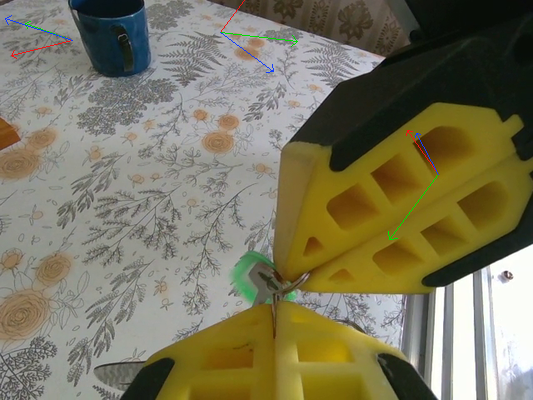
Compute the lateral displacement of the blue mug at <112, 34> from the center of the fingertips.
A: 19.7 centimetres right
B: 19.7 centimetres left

B

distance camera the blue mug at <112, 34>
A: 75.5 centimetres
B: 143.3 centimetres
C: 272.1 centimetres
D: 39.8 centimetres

D

